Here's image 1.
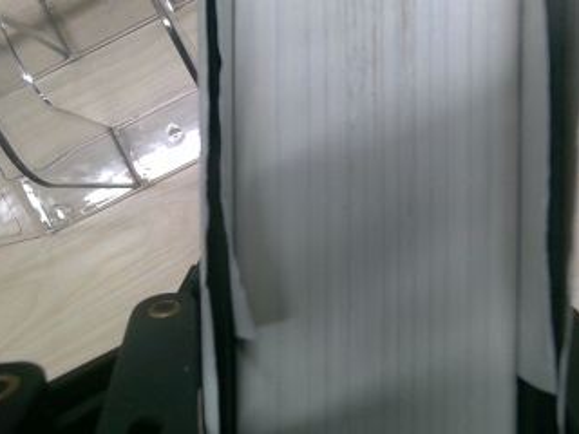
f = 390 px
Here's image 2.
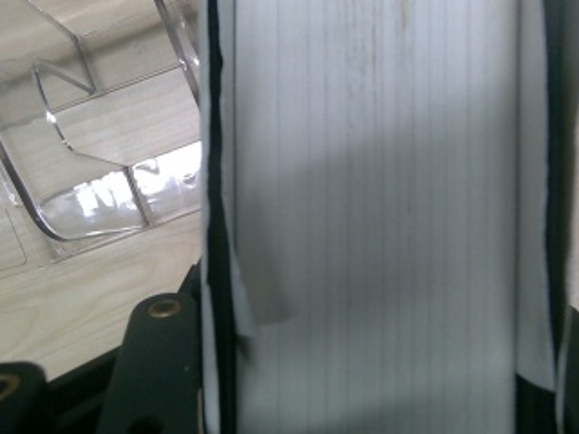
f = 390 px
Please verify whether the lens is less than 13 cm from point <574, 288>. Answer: Nope
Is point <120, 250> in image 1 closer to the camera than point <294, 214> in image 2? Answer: Nope
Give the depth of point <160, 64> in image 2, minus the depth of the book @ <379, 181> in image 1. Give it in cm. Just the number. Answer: 20.9
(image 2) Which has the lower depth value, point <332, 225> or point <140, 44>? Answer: point <332, 225>
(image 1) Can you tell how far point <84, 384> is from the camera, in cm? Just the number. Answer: 6.5
